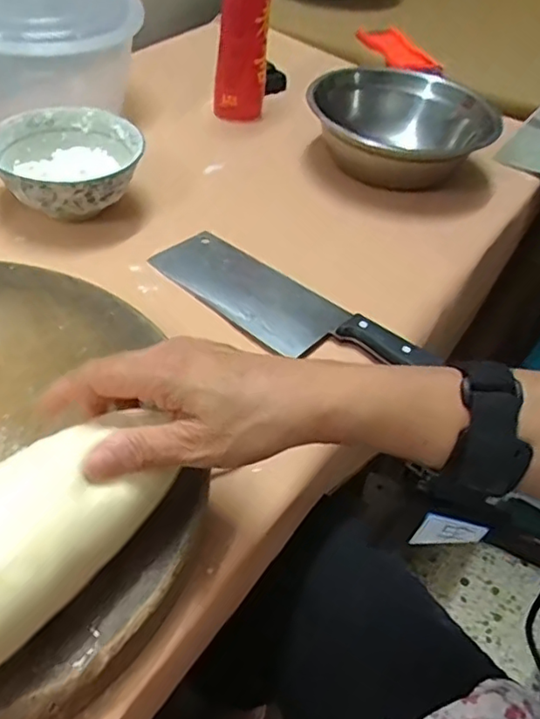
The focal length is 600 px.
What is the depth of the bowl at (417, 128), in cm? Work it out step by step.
Opposite edges: (311, 111), (502, 118)
Actual size ≈ 21.7 cm
Size in the image = √((502 - 311)² + (118 - 111)²) = 191 px
Distance = focal length · actual size / size in the image = 600 · 21.7 / 191 = 68.2 cm
